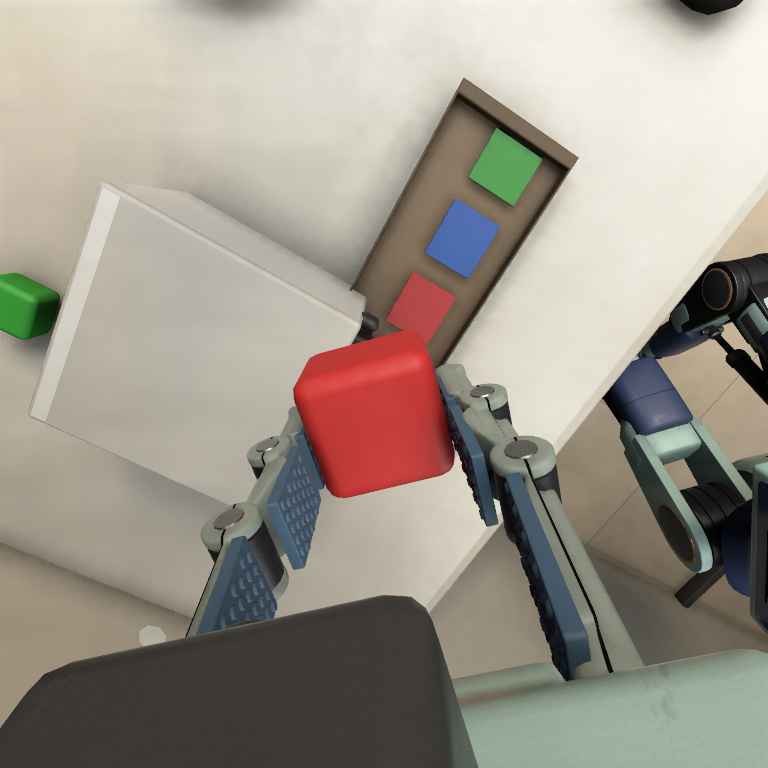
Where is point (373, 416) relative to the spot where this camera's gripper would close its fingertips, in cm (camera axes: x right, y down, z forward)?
(-0.3, -0.7, -2.2)

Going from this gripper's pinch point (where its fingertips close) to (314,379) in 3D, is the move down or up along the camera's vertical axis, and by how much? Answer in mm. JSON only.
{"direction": "up", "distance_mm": 20}

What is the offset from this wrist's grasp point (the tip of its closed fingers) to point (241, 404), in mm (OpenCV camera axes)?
(-112, -2, 177)

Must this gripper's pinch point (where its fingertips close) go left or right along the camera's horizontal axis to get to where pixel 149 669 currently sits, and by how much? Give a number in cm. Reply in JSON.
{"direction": "left", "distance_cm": 1.6}

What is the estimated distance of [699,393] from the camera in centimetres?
133.6

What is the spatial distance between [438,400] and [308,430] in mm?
46

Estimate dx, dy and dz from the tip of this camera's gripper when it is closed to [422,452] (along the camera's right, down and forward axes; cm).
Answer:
(1.4, 0.6, -1.8)

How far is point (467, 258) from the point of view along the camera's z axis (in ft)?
1.37

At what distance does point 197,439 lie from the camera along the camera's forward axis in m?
0.36

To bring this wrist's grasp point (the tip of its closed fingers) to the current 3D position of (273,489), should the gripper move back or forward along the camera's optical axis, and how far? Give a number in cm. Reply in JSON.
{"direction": "back", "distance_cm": 4.4}

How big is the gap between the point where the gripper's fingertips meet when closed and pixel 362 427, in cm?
2.2

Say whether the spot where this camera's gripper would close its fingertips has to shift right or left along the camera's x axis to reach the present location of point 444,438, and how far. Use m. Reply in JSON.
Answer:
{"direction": "right", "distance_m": 0.022}

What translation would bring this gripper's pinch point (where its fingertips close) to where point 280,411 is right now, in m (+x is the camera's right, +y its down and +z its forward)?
(-0.082, 0.004, 0.179)

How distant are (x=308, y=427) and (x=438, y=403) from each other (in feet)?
0.15

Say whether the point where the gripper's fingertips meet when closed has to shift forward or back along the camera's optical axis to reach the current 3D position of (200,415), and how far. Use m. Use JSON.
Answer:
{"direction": "forward", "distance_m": 0.180}

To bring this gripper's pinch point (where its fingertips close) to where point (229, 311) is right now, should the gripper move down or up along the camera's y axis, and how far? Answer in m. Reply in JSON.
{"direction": "up", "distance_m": 0.072}

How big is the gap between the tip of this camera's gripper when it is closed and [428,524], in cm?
42.3

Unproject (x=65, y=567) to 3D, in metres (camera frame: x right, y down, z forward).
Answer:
(-0.422, 0.243, 0.581)

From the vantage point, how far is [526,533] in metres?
0.09

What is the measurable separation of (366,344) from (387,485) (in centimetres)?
5.3
